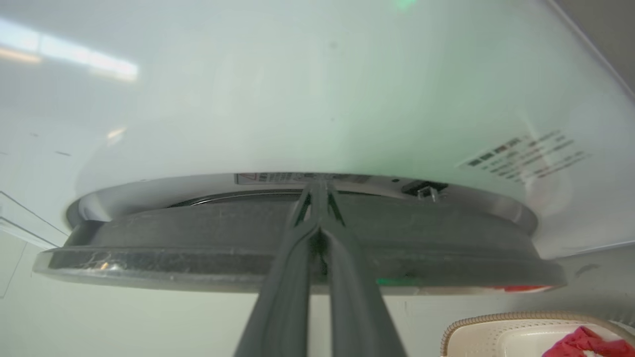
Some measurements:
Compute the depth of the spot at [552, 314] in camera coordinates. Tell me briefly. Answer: The spot at [552, 314] appears at a camera distance of 32.8 centimetres.
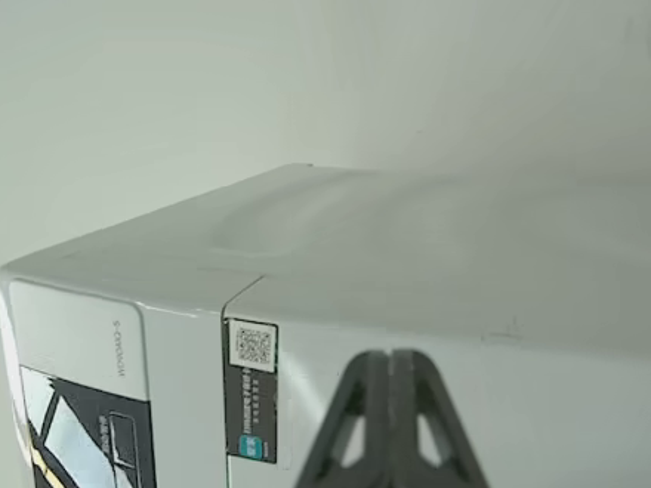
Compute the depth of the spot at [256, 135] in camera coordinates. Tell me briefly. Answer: The spot at [256, 135] appears at a camera distance of 95.9 centimetres.
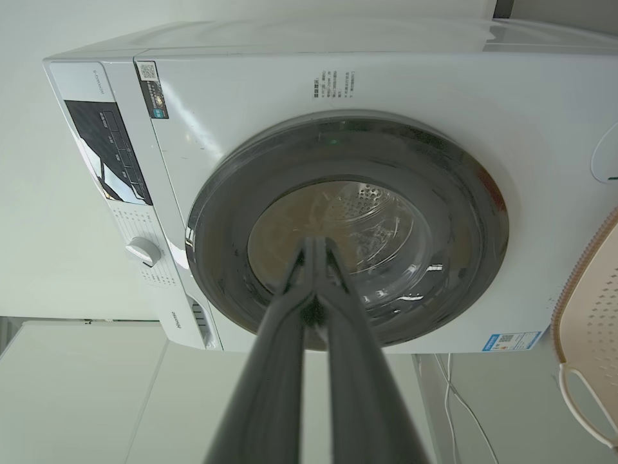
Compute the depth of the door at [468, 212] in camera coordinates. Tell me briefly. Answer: The door at [468, 212] appears at a camera distance of 43.6 centimetres.
